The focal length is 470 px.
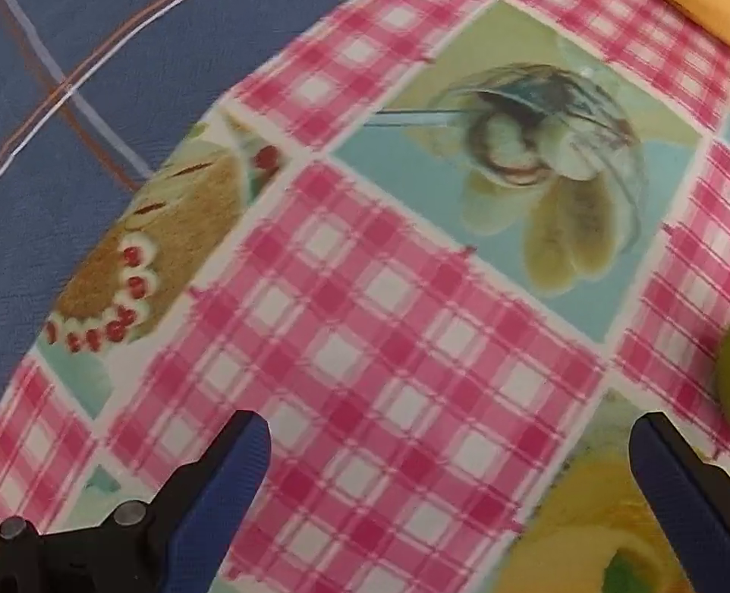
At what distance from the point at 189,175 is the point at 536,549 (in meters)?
0.18

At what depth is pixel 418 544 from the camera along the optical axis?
0.13 m

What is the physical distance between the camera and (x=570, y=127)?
0.16 metres

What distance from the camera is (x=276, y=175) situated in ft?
0.52

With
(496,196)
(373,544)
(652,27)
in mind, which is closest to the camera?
(373,544)

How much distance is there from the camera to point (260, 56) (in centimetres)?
17.3

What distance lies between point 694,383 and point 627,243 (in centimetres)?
6.0

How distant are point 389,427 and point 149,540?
0.08 m

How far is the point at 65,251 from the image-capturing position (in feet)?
0.51

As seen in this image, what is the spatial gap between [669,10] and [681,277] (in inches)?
6.87

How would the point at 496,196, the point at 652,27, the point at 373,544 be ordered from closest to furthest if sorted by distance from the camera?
1. the point at 373,544
2. the point at 496,196
3. the point at 652,27

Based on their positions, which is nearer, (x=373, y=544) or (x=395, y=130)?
(x=373, y=544)

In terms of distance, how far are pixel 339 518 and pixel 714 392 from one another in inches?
5.63

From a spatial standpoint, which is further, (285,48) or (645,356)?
(285,48)

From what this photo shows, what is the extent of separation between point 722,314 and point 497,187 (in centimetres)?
10.5

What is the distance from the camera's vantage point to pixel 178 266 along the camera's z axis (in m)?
0.15

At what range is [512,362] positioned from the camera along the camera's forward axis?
0.465 ft

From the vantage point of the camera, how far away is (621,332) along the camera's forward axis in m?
0.14

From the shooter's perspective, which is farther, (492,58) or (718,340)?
(492,58)

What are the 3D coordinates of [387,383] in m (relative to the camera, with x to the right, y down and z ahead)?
(0.007, 0.027, 0.141)

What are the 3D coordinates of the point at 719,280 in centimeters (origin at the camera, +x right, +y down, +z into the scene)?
(14.1, -0.6, 14.7)

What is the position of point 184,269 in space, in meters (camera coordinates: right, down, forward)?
(-0.062, -0.009, 0.151)

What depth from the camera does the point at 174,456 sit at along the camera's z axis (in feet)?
0.45
